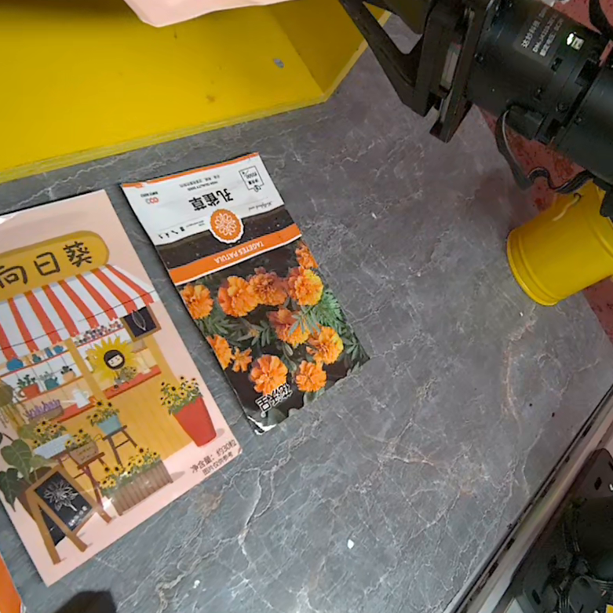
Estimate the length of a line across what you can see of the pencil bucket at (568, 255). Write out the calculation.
Actual size: about 11.1 cm
Opposite edges: (521, 287), (611, 222)
Apparent size = sqrt((611 - 521)^2 + (287 - 222)^2) = 111 px
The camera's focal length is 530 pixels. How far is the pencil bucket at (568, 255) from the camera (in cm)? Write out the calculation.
Depth = focal length * actual size / apparent size = 530 * 11.1 / 111 = 53.0 cm
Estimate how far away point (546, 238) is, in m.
0.547
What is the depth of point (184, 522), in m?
0.292
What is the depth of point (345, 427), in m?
0.376
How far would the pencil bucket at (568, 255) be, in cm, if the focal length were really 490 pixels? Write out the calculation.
Depth = focal length * actual size / apparent size = 490 * 11.1 / 111 = 49.0 cm
